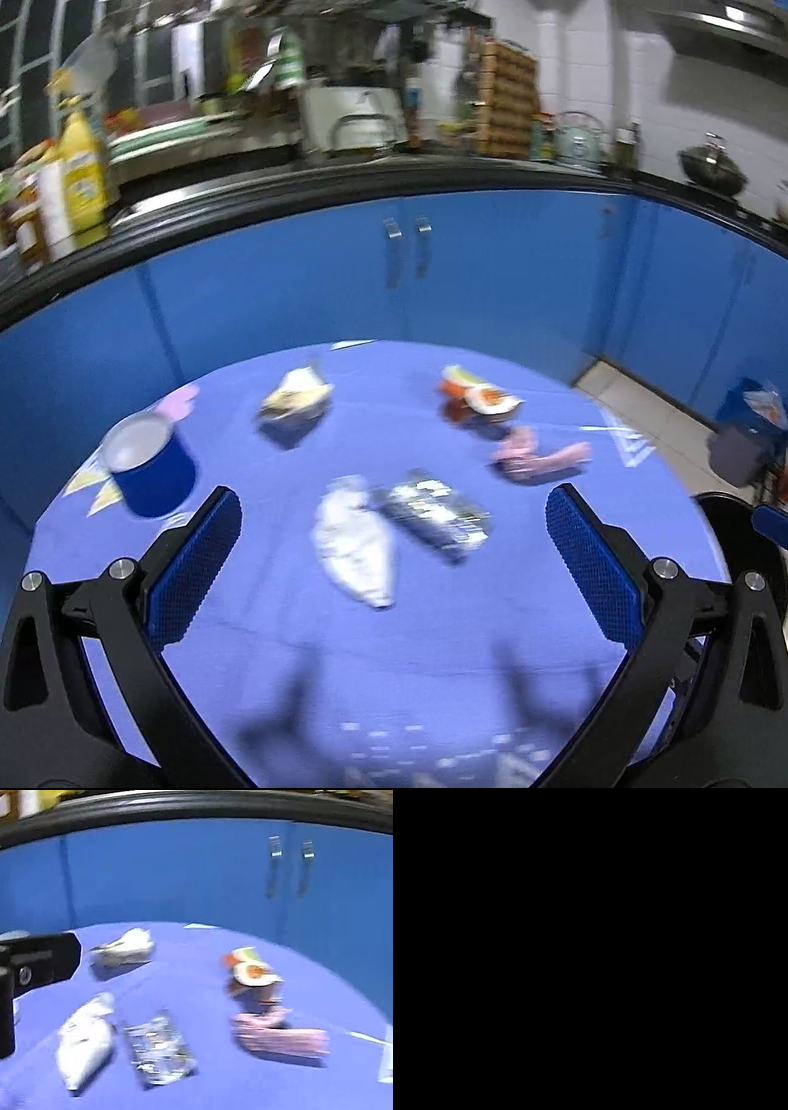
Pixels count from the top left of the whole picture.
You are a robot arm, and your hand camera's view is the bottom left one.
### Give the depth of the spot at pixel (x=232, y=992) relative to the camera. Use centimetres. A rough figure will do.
34 centimetres

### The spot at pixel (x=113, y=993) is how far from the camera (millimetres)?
350 millimetres

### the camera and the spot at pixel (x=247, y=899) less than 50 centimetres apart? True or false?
false

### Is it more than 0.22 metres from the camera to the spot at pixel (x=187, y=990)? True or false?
true

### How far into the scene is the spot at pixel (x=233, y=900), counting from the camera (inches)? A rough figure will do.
23 inches

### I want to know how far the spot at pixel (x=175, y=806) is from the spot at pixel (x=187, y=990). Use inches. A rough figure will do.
12 inches

